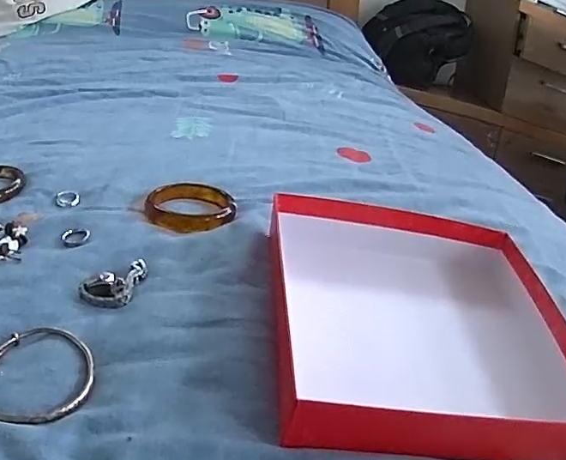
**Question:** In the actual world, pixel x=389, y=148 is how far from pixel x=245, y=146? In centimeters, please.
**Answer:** 21.6 cm

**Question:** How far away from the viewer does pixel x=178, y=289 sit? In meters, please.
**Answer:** 0.331 m

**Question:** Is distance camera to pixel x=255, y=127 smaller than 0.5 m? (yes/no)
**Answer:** no

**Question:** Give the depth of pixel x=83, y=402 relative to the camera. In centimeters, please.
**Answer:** 24.3 cm

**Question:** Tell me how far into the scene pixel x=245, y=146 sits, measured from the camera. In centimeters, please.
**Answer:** 61.7 cm

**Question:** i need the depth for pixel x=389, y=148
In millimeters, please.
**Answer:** 717 mm

